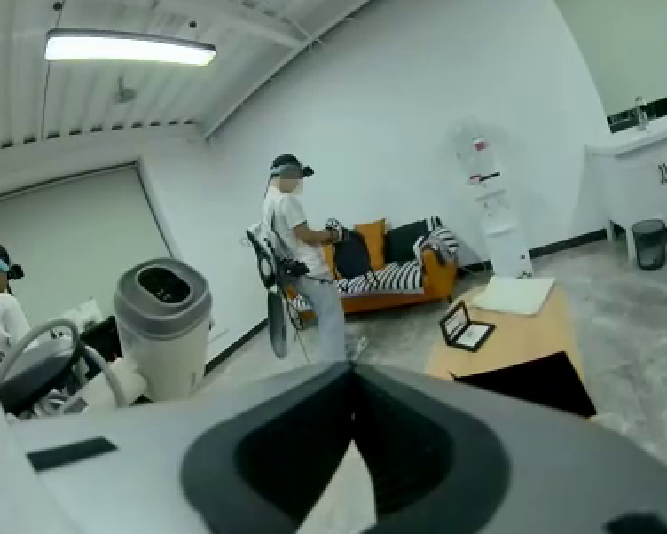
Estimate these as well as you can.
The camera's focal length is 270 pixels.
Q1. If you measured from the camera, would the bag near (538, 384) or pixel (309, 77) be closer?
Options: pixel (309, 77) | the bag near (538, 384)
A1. the bag near (538, 384)

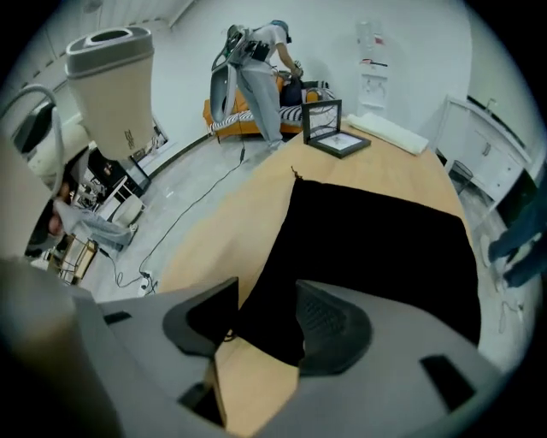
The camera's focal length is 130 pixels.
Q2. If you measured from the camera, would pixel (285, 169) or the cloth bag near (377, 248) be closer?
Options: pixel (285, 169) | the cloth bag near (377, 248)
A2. the cloth bag near (377, 248)

